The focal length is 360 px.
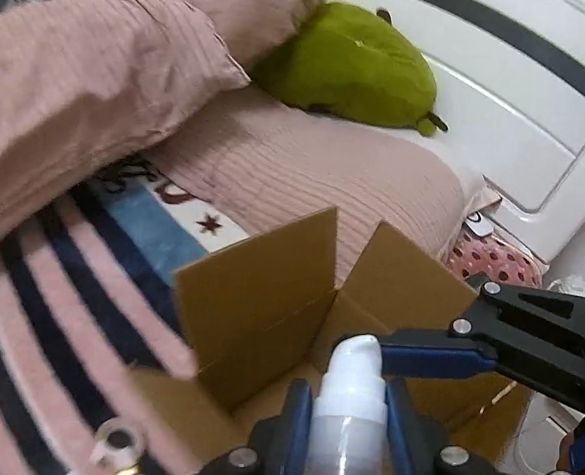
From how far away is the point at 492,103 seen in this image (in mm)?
578

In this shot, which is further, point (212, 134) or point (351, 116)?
point (351, 116)

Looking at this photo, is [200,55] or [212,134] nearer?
[200,55]

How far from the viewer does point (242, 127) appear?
52.0 centimetres

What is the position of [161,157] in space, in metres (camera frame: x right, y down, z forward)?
(-0.198, -0.124, 0.507)

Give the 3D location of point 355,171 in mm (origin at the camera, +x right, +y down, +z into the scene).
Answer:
(81, -89, 468)

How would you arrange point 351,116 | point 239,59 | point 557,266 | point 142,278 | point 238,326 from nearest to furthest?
point 238,326
point 142,278
point 239,59
point 351,116
point 557,266

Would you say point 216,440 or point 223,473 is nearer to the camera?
point 223,473

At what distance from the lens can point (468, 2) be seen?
53.9cm

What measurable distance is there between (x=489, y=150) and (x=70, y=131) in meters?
0.682

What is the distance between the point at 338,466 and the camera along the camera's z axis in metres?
0.080

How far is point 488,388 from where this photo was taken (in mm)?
203

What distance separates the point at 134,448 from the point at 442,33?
2.626ft

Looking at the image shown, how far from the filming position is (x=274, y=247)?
222 millimetres

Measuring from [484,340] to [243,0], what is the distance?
514 mm

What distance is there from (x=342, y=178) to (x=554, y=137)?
43.3cm

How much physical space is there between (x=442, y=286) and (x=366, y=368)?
143mm

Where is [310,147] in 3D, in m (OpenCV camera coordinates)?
(0.024, -0.133, 0.515)

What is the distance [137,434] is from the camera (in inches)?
9.56

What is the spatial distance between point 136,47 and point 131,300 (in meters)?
0.304

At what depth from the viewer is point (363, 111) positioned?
58.6 cm

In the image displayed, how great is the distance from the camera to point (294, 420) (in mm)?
88

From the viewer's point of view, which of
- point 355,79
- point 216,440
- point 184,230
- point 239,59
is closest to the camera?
point 216,440
